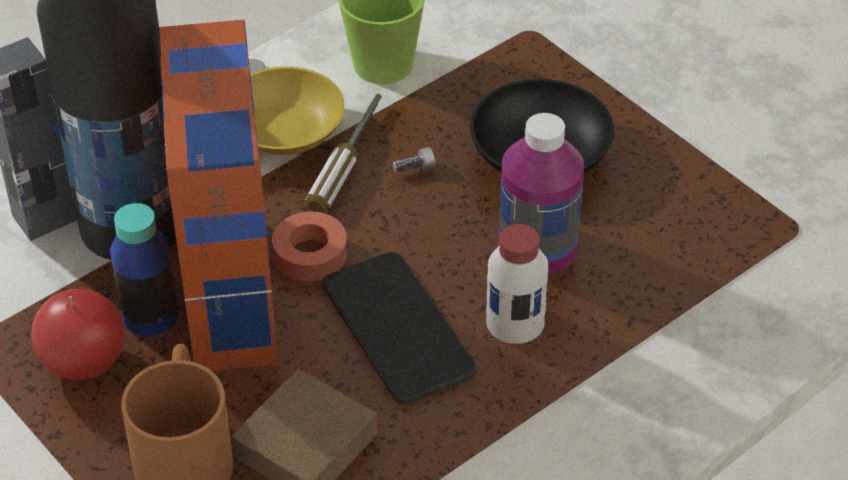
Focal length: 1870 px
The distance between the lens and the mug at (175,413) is 1.39 meters.
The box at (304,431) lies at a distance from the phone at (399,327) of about 0.14 meters.
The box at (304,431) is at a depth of 1.37 meters.
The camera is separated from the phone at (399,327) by 1.47 meters.
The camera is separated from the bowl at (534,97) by 1.64 meters.
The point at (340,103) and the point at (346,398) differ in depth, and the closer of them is the point at (346,398).
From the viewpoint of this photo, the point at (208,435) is 1.31 meters away.
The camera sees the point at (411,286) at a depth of 1.50 meters.
